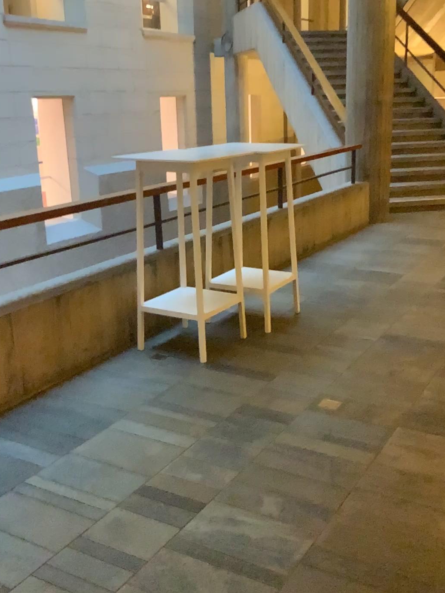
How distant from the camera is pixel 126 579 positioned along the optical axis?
2279mm

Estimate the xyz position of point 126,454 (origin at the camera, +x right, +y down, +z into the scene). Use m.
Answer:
(-0.41, 0.68, 3.05)

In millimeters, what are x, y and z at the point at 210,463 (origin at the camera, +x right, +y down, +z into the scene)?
(-50, 704, 2955)

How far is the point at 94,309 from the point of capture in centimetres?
409

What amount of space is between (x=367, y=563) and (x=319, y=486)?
0.49 m

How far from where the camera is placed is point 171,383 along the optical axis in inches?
148

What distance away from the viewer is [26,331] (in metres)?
3.62

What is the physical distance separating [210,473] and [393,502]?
75 centimetres

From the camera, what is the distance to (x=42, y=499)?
2.73 meters

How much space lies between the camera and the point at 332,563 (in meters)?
2.30

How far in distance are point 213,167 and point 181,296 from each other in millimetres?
822

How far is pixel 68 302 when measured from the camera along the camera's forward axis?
3879 mm

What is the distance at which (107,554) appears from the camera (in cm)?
241

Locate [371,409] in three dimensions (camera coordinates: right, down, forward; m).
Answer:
(0.73, 0.55, 3.37)

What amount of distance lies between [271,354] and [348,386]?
615 millimetres

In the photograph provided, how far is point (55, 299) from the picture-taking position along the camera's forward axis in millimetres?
3792
